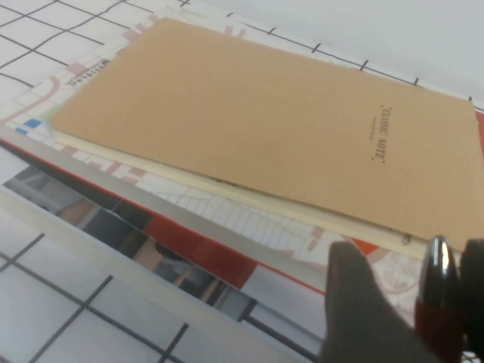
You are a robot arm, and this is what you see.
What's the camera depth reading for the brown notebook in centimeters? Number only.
23.3
